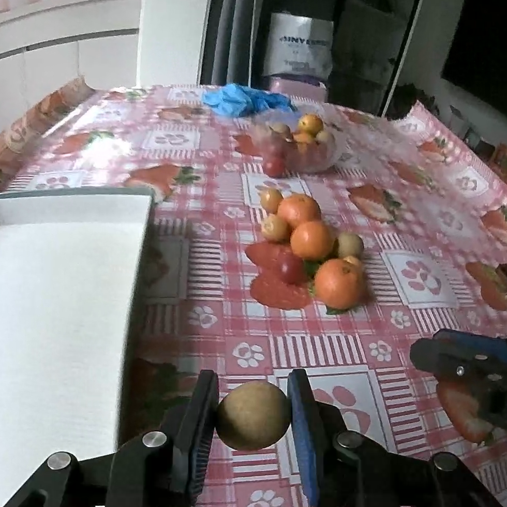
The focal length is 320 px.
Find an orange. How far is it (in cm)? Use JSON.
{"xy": [311, 240], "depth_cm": 24.7}
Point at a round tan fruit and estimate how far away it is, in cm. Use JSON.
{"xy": [254, 416], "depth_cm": 10.0}
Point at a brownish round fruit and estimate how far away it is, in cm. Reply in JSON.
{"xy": [271, 198], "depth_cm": 29.5}
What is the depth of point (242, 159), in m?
0.373
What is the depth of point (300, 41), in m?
1.017
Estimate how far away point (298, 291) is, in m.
0.244
